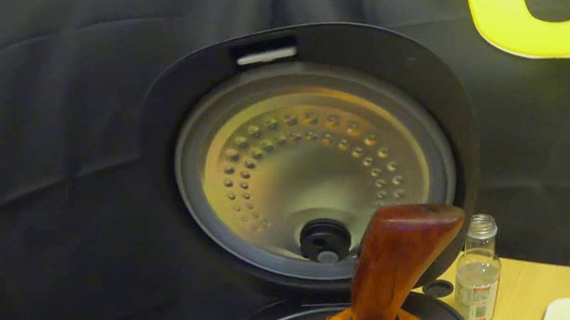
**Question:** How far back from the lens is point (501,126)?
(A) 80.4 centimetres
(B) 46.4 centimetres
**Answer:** B

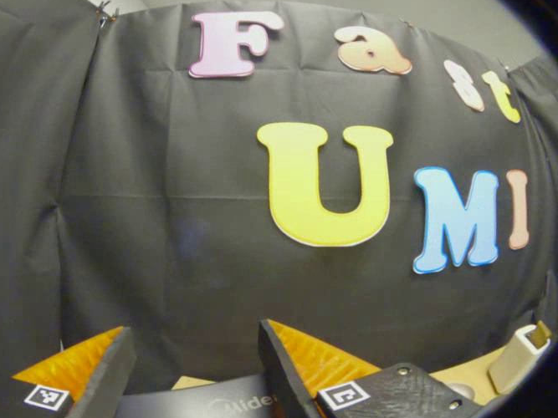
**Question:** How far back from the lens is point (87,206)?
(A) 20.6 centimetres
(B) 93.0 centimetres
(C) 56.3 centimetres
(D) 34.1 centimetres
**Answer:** C

